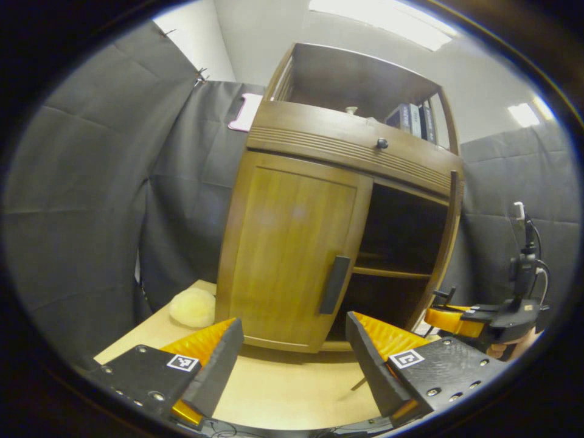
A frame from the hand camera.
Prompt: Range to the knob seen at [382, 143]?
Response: It's 37 centimetres away.

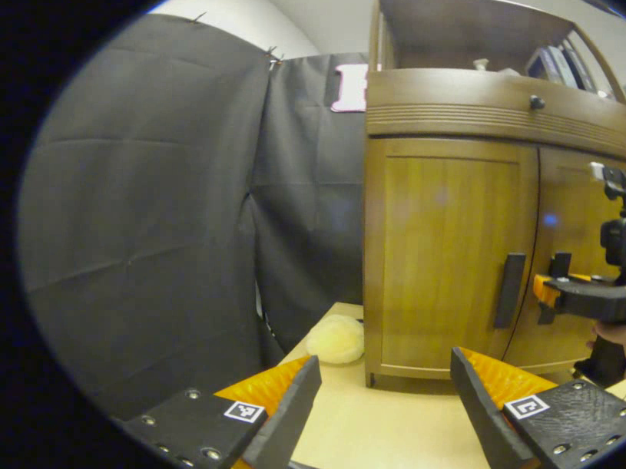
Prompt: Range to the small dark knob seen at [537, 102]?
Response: It's 22 centimetres away.

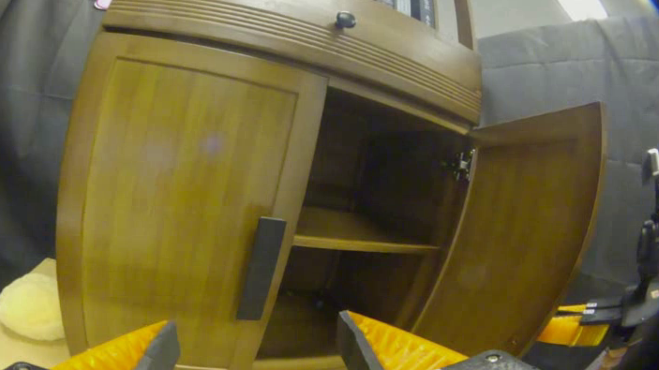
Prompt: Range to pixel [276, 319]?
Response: It's 57 centimetres away.

